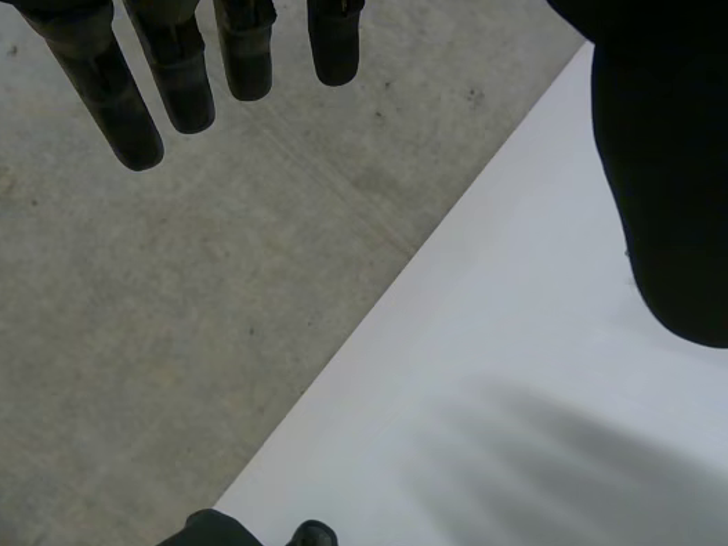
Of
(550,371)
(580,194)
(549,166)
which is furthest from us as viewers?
(549,166)

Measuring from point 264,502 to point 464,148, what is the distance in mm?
496

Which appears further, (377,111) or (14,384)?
(377,111)

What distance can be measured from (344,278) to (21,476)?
17.01 inches

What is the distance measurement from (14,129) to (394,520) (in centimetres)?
55.4

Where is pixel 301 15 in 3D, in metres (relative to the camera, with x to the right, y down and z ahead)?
(-0.075, -0.309, 0.656)

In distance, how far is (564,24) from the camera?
2.492 ft

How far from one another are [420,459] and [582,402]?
0.413ft

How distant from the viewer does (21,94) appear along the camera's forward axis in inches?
22.62

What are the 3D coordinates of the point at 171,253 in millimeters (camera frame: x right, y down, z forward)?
(-223, -22, 625)

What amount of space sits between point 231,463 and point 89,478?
161 millimetres

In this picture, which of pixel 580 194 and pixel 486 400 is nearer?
pixel 486 400

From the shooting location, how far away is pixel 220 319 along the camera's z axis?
643mm

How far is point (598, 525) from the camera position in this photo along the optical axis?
232mm

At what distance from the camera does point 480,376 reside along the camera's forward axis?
382mm

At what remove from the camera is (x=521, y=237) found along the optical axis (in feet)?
1.577

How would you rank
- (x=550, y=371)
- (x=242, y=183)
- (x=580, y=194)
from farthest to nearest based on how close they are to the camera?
(x=242, y=183) → (x=580, y=194) → (x=550, y=371)

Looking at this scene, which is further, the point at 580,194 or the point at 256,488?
the point at 256,488

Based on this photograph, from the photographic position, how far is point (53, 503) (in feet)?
1.963

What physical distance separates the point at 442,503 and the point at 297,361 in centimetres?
37.7

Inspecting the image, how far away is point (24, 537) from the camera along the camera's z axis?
59.1 centimetres

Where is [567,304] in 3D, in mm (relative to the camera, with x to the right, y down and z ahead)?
(133, 21, 358)

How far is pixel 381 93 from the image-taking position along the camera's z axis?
68.9cm
